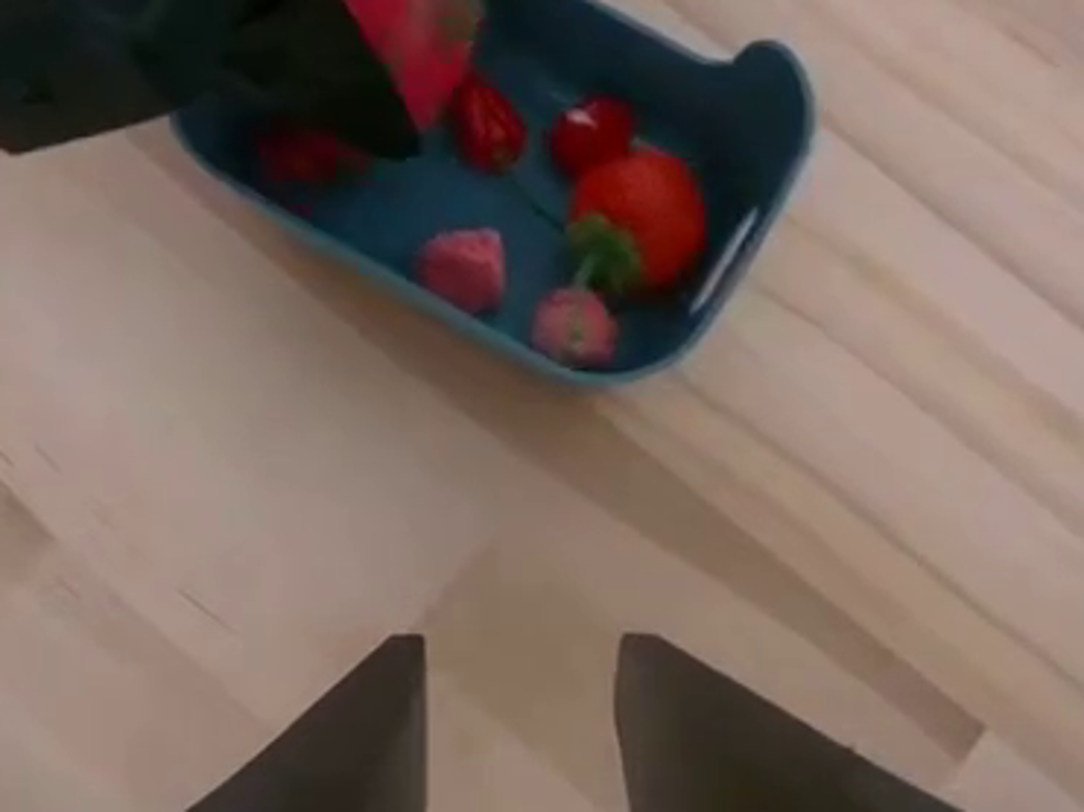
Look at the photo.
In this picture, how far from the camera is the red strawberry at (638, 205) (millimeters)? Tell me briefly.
From the lens, the red strawberry at (638, 205) is about 265 millimeters away.
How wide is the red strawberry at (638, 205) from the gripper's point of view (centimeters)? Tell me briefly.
The red strawberry at (638, 205) measures 3.8 centimeters across.
